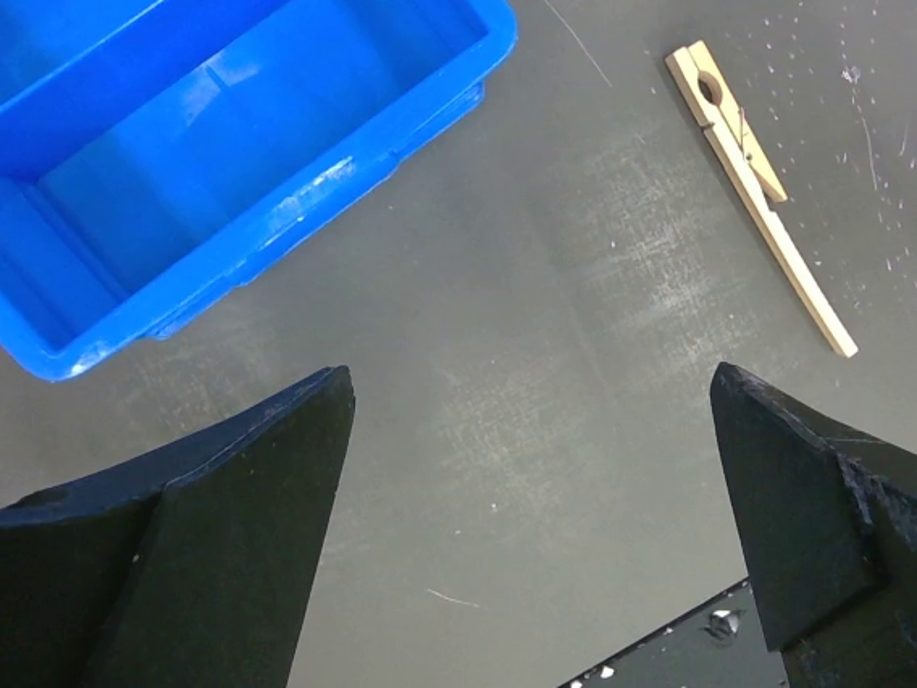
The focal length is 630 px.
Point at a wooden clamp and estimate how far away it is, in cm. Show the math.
Position in the image: (698, 75)
Opposite edges: (682, 49), (851, 356)
Size in the image = sqrt((851 - 682)^2 + (356 - 49)^2) = 350 px
Actual size: about 17.6 cm
Depth = focal length * actual size / size in the image = 630 * 17.6 / 350 = 31.7 cm
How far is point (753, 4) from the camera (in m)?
0.317
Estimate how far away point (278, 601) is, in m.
0.107
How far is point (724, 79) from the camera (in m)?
0.317
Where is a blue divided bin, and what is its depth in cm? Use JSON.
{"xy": [217, 75], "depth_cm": 27.8}
